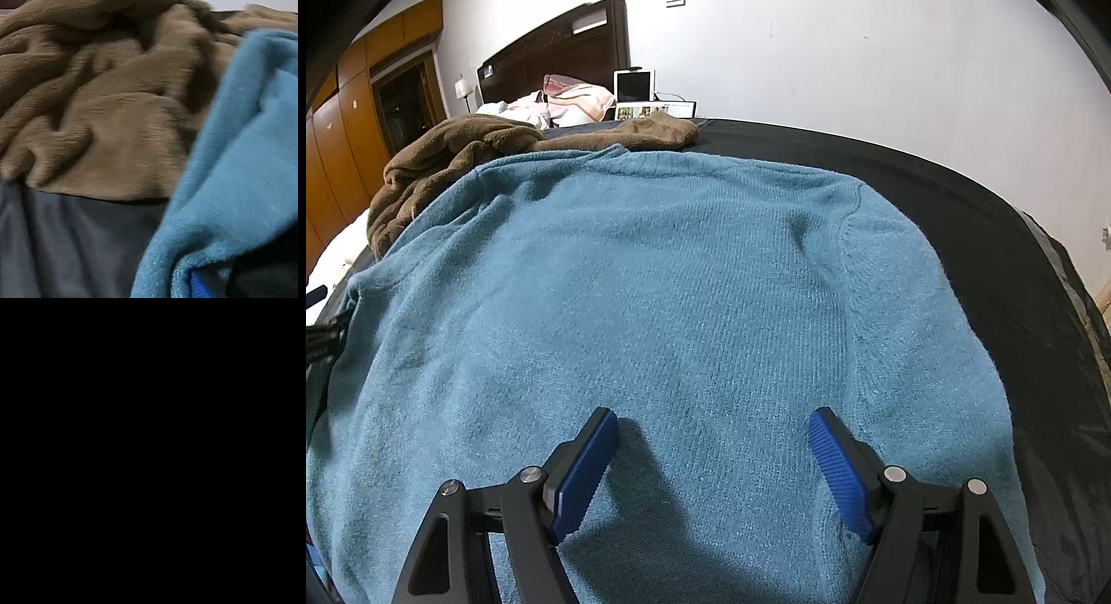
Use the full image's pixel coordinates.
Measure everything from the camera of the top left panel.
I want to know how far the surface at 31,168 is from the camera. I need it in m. 0.175m
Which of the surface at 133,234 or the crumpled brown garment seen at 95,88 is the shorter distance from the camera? the surface at 133,234
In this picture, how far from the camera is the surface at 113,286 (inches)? 5.1in
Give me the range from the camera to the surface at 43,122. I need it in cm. 17.1cm
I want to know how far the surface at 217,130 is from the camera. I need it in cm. 14.7cm
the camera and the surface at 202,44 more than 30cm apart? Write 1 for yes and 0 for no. 0
